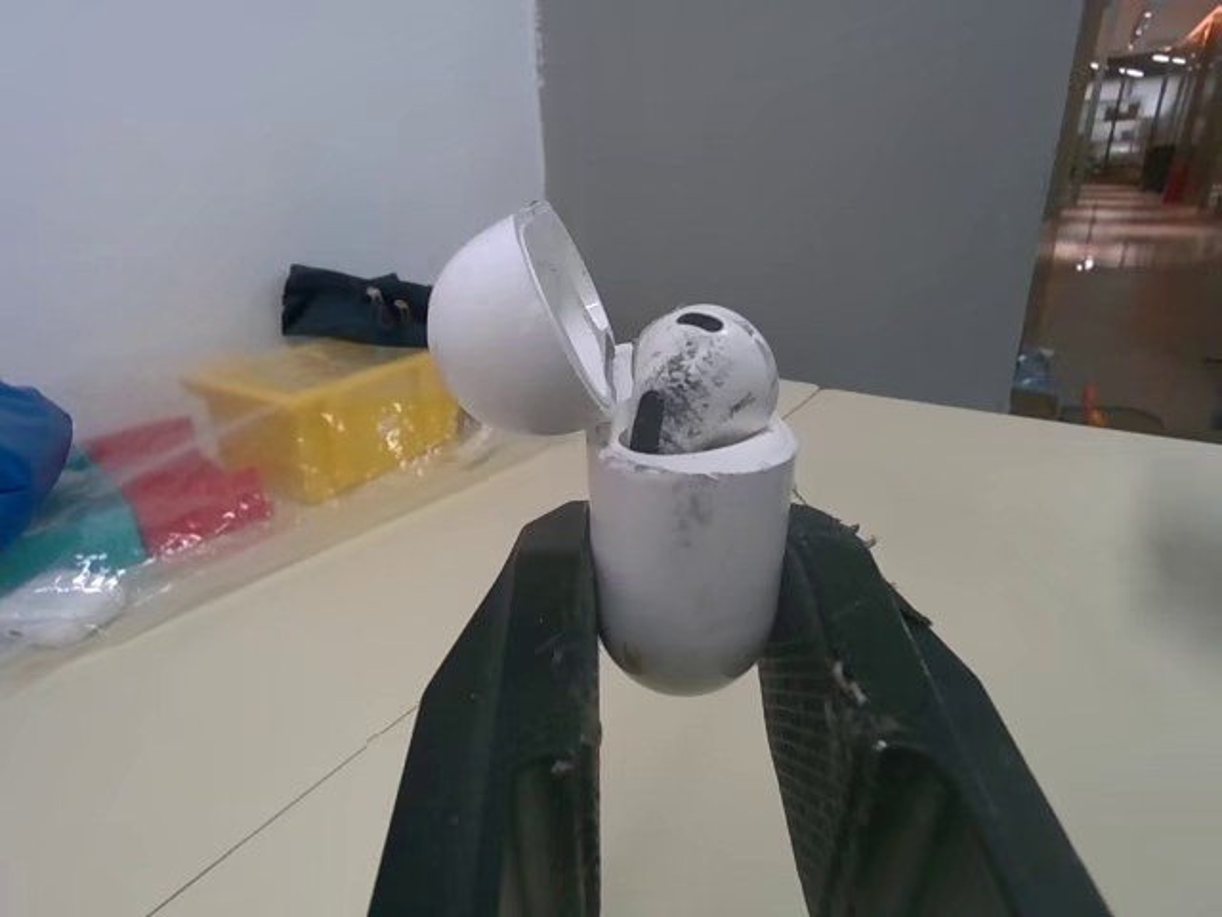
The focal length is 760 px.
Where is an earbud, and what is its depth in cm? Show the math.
Pixel: (707, 363)
Edge pixels: (687, 306), (722, 445)
Apparent size = √((722 - 687)² + (445 - 306)²) = 143 px
Physical size ≈ 1.4 cm
Distance from the camera = focal length · physical size / apparent size = 760 · 1.4 / 143 = 7.4 cm
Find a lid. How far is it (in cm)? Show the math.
Pixel: (520, 329)
Edge pixels: (472, 239), (568, 430)
Apparent size = √((568 - 472)² + (430 - 239)²) = 214 px
Physical size ≈ 2.0 cm
Distance from the camera = focal length · physical size / apparent size = 760 · 2.0 / 214 = 7.1 cm
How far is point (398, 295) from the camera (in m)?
0.572
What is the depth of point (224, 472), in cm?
45.2
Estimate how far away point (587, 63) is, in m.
0.835
